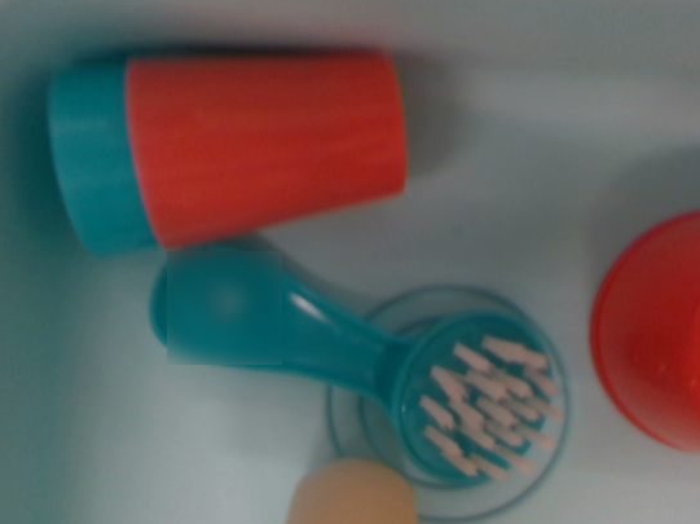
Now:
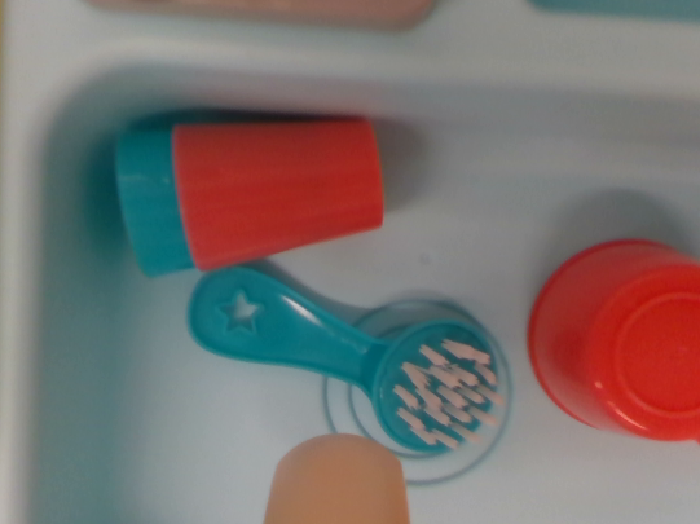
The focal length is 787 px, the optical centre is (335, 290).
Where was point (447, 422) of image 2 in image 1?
[490, 445]
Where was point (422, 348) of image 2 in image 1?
[457, 348]
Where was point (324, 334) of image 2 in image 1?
[327, 331]
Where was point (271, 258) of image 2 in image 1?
[259, 232]
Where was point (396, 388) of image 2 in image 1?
[423, 401]
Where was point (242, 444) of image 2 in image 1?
[225, 472]
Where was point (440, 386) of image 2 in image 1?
[480, 397]
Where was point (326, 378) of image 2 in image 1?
[330, 387]
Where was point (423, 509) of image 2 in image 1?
out of view
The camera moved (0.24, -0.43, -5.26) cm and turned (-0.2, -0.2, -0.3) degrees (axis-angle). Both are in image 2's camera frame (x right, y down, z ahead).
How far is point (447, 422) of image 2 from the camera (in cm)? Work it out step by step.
In image 1: (490, 445)
Lens distortion: small
Without the rotation = (490, 445) rotated by (0.2, 0.2, 0.3) degrees = (492, 443)
Parallax in x = 492 - 447 = 45 px
Pixels from centre = 492 - 335 = 157 px
Depth = (focal length × move right - pixels from centre × move ahead) / parallax = (787 × 0.24 - 157 × (-5.26)) / 45 = (188.88 - (-825.82)) / 45 = 1014.7 / 45 = 22.5 cm
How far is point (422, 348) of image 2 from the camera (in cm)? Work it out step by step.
In image 1: (457, 348)
Lens distortion: small
Without the rotation = (457, 348) rotated by (0.2, 0.2, 0.3) degrees = (459, 346)
Parallax in x = 459 - 422 = 37 px
Pixels from centre = 459 - 335 = 124 px
Depth = (focal length × move right - pixels from centre × move ahead) / parallax = (787 × 0.24 - 124 × (-5.26)) / 37 = (188.88 - (-652.24)) / 37 = 841.12 / 37 = 22.7 cm
